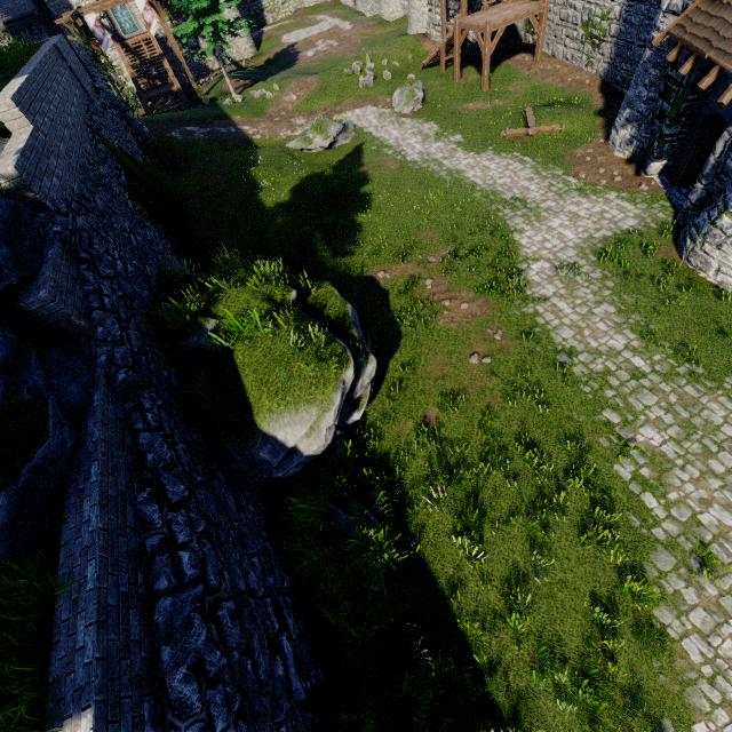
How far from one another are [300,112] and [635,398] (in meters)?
29.1

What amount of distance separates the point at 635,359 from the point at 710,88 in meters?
10.2

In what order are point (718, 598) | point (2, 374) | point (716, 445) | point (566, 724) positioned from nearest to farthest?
point (2, 374)
point (566, 724)
point (718, 598)
point (716, 445)

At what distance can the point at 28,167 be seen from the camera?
7781 millimetres

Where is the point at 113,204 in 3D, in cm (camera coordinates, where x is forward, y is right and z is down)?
(1159, -799, -513)

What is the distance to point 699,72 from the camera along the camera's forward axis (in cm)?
1202

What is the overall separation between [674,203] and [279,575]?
18.0 metres

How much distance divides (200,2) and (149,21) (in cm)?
459

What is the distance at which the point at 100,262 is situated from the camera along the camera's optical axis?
8.38 meters

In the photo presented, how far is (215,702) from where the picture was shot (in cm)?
457

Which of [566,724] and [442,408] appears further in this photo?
[442,408]

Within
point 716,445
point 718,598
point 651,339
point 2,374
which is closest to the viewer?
point 2,374

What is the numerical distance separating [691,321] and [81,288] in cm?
1552

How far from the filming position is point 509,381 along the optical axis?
10.5 m

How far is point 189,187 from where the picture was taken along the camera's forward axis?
60.7 feet

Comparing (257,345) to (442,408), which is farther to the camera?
(442,408)

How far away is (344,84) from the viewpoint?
2825cm

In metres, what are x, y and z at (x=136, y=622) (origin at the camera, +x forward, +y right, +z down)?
(4.69, -2.94, 3.29)

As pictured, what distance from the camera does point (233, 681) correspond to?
4957mm

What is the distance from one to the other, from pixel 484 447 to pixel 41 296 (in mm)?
9791

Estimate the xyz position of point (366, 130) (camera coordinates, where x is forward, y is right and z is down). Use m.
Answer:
(23.31, 0.04, -14.97)

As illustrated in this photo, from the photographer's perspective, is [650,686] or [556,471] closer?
[650,686]

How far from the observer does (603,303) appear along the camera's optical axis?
1157 cm
